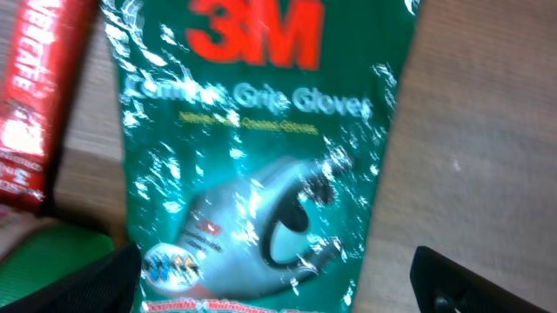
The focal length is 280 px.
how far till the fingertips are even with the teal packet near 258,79 2.4 in
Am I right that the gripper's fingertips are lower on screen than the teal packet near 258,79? yes
